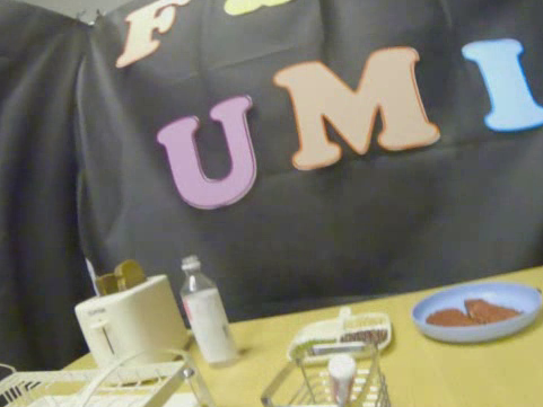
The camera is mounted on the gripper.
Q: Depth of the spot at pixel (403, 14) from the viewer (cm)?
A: ~82.4 centimeters
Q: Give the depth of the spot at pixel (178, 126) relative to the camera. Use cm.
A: ~100.9 centimeters
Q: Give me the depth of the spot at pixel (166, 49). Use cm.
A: ~105.6 centimeters
